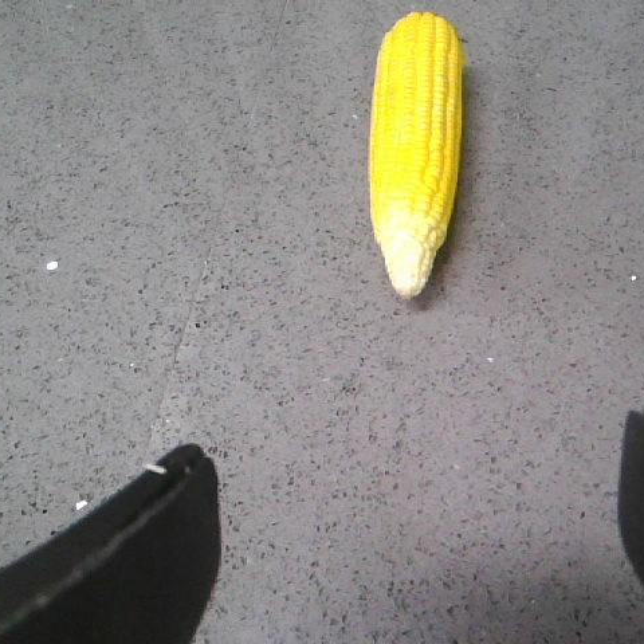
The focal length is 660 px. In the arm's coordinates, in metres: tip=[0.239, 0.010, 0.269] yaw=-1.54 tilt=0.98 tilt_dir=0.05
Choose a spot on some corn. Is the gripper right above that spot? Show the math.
Corn: pixel (416, 124)
Going straight down, the gripper lands: below the image
Error right in the image ≈ -0.004 m
Error up in the image ≈ 0.229 m
Image right, in the arm's axes = (cos(yaw), sin(yaw)) = (cos(-1.54), sin(-1.54)) = (0.031, -1.000)
Image up, in the arm's axes = (-sin(yaw), cos(yaw)) = (1.000, 0.031)
Move = error right × image right + error up × image up = -0.004 × (0.031, -1.000) + 0.229 × (1.000, 0.031) = (0.229, 0.011) m
Target = tip + move = (0.239, 0.010) + (0.229, 0.011) = (0.468, 0.021) m
Length of the move = √(0.229² + 0.011²) = 0.229 m
Lined up (within 0.02 m)? 0.229 ≥ 0.02, so no
